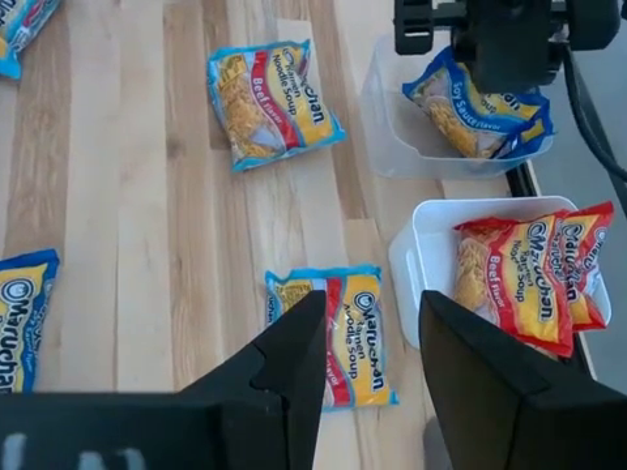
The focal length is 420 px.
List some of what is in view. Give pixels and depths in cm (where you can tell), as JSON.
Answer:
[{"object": "clear bin", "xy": [397, 137]}, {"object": "white bin", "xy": [414, 255], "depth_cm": 38.3}, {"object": "blue-and-red packet", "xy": [342, 332], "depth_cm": 37.6}]

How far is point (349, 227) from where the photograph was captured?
0.458 meters

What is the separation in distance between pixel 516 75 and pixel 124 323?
388 millimetres

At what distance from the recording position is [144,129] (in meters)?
0.438

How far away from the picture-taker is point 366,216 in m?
0.468

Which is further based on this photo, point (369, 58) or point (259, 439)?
point (369, 58)

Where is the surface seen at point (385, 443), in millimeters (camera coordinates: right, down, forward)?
(69, 196, 390)

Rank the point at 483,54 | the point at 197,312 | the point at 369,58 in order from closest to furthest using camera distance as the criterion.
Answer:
the point at 483,54 < the point at 197,312 < the point at 369,58

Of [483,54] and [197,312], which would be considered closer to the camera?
[483,54]

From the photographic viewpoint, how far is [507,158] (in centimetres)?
47.8

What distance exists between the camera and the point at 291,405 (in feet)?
0.213

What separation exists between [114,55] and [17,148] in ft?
0.448

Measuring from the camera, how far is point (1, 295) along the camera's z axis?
33.2 centimetres

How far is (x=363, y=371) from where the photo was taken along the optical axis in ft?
1.216

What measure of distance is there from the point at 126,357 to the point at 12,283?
0.104 metres

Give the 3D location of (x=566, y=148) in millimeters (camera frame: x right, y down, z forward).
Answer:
(1024, -352, 1643)

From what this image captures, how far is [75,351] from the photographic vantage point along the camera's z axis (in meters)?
0.362

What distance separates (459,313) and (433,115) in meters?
0.435
